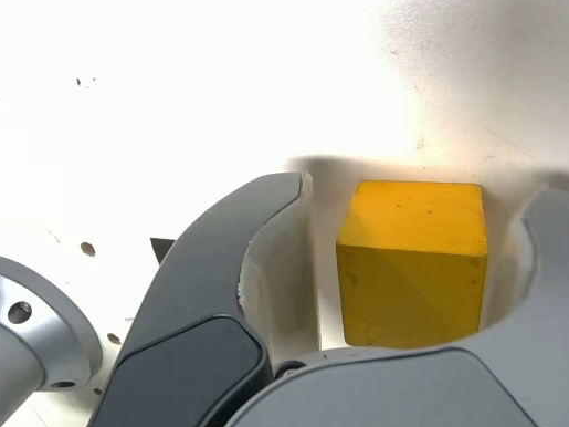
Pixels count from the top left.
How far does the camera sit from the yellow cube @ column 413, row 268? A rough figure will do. 0.11 meters.
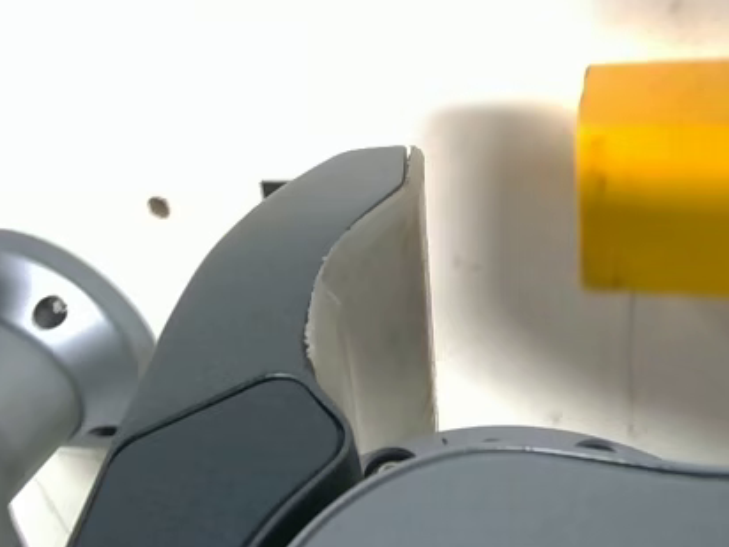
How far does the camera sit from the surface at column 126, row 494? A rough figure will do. 0.07 meters.
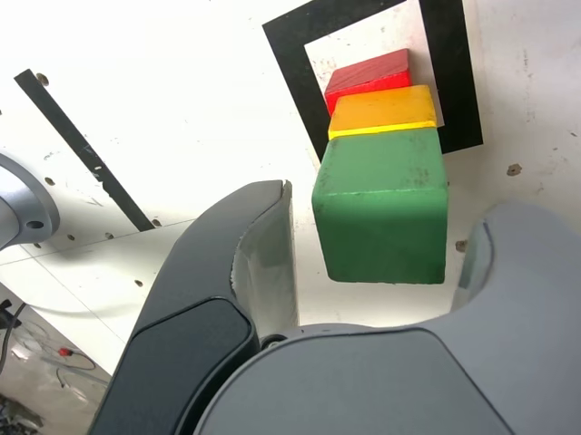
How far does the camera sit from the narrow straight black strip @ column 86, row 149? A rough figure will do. 0.28 meters.
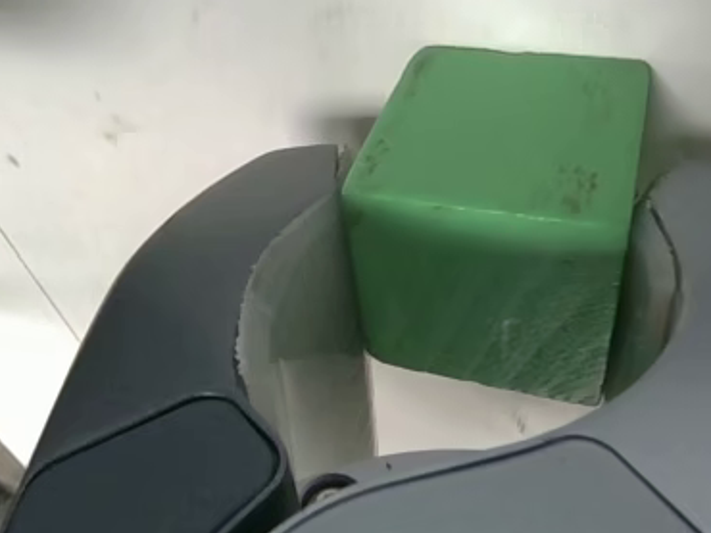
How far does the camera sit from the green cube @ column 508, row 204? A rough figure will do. 0.10 meters.
